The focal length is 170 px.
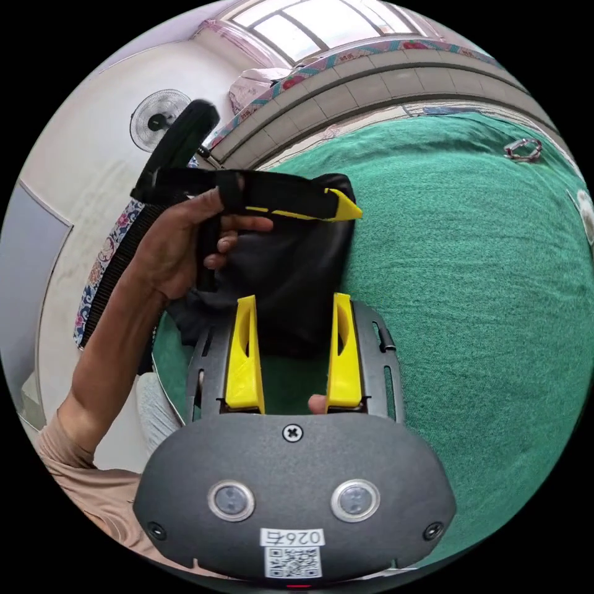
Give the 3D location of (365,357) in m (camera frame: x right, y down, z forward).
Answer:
(0.031, 0.027, 0.074)

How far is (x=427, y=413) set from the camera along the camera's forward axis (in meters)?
0.089

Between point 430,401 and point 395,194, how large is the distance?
0.733 feet

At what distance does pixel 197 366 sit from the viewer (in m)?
0.071

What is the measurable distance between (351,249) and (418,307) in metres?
0.096

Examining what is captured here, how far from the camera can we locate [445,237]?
126mm

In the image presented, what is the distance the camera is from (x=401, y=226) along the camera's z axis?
0.512 feet

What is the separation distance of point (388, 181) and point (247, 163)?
5.039ft

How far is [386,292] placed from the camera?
0.473 ft

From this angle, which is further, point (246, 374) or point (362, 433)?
point (246, 374)

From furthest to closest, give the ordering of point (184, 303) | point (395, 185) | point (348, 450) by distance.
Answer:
point (184, 303) → point (395, 185) → point (348, 450)

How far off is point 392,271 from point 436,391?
0.109m

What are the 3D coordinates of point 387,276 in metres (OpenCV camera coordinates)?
(0.083, -0.022, 0.149)

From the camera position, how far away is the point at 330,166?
296 mm

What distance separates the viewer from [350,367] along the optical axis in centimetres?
7.0

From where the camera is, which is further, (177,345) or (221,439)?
(177,345)

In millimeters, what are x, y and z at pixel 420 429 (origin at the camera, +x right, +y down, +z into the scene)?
(90, 95, 86)

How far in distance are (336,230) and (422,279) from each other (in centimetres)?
10.3

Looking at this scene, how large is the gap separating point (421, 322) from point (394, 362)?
7.2 centimetres

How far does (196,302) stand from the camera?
12.87 inches

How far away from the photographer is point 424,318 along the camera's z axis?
0.386ft

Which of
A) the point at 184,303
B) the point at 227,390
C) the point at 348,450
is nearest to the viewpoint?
the point at 348,450

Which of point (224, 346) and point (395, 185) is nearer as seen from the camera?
point (224, 346)
